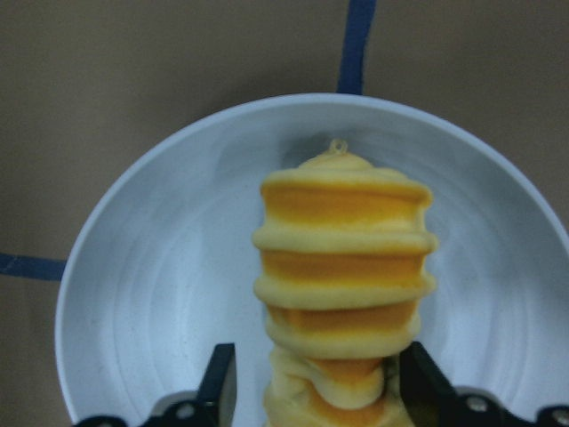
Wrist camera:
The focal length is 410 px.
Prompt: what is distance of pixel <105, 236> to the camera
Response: 15.5 centimetres

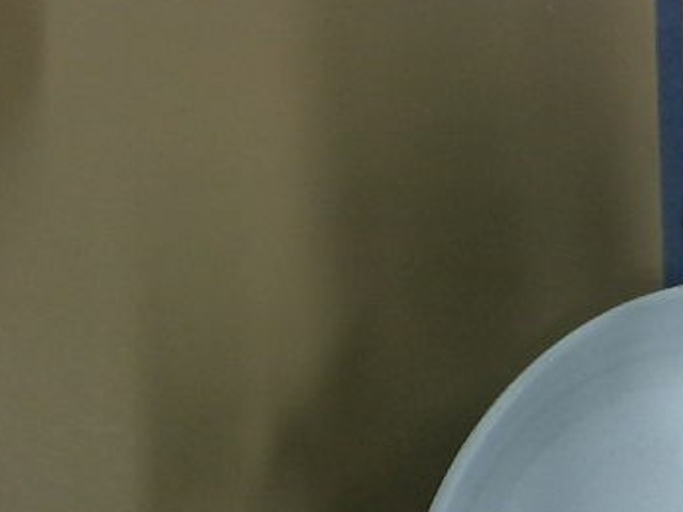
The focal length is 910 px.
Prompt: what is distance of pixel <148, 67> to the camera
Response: 23.7 centimetres

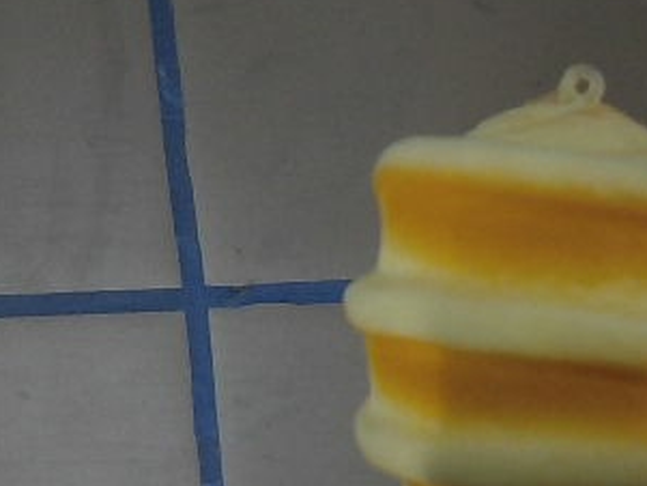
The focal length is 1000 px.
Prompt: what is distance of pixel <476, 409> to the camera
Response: 12.4 centimetres

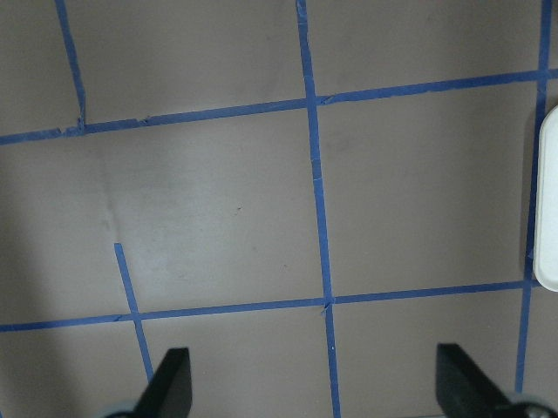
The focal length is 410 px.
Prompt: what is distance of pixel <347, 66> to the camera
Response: 41.8 centimetres

